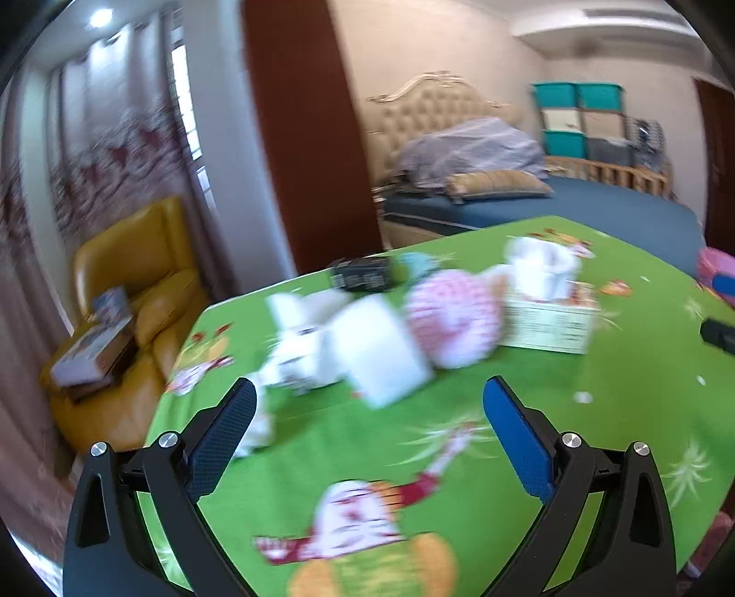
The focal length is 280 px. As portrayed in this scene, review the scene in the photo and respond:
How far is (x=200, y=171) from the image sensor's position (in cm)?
124.9

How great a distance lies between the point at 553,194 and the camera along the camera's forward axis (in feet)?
4.039

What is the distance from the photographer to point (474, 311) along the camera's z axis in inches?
8.05

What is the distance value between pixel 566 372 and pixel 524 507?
0.419 feet

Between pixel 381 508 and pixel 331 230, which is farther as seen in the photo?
pixel 331 230

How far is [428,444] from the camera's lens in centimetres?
18.2

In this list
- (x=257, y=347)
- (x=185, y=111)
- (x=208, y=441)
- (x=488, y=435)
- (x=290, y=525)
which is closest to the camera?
(x=208, y=441)

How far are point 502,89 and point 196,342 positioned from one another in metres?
3.499

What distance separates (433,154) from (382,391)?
67.84 inches

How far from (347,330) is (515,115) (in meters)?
3.291

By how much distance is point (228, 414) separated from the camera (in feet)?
0.275

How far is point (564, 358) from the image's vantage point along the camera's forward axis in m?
0.212

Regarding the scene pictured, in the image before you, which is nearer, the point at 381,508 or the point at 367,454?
the point at 381,508

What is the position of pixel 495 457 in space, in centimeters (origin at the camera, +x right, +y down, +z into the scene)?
(8.5, 10.4, 15.8)

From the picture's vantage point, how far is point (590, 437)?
14.1 centimetres

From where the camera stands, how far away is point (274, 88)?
1.751 ft

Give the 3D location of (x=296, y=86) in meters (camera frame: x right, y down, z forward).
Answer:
(-0.188, -0.560, 0.556)
